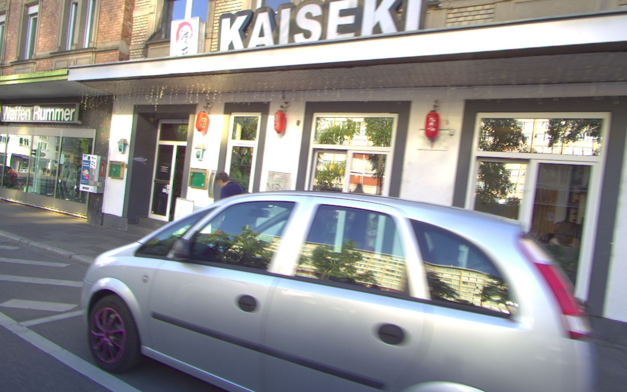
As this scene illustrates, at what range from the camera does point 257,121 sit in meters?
8.48

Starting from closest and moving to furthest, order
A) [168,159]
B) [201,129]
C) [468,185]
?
1. [468,185]
2. [201,129]
3. [168,159]

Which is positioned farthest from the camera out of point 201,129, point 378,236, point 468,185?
point 201,129

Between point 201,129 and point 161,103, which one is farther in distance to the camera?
point 161,103

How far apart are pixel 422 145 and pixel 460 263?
4.44m

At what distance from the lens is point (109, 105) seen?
32.5 ft

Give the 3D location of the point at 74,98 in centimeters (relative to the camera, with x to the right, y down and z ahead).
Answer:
(-747, -292, 1079)

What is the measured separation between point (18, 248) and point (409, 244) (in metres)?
7.93

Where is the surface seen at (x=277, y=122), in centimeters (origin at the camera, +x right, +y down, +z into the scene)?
(-74, -145, 709)

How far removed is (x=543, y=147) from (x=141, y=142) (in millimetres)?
10860

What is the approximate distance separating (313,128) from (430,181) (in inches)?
99.5

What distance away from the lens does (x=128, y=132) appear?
9664 mm

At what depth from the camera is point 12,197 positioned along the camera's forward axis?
1195cm

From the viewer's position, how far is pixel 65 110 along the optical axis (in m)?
10.6

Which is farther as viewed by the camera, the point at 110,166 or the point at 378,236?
the point at 110,166

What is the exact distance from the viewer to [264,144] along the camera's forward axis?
7450mm

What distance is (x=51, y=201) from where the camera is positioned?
11001mm

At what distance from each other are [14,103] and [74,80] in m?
6.14

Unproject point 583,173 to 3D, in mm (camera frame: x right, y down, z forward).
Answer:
(5770, -454, 7282)

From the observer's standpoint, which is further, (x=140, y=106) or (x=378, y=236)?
(x=140, y=106)

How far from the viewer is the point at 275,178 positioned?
7.34 m

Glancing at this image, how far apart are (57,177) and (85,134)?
1866 mm

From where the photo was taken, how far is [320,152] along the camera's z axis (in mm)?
7082
